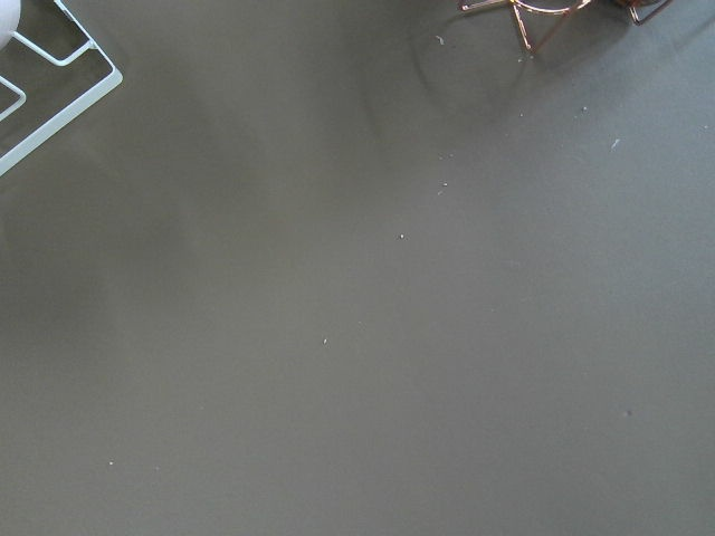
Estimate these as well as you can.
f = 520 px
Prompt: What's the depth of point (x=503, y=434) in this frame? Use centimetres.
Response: 36.6 cm.

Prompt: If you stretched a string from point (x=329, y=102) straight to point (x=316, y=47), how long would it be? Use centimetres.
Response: 4.0 cm.

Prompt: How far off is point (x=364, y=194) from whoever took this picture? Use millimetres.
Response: 366 mm.

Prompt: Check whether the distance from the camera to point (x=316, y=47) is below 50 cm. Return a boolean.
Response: True

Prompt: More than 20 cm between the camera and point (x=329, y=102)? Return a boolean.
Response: True

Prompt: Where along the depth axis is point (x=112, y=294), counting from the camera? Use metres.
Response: 0.350 m.

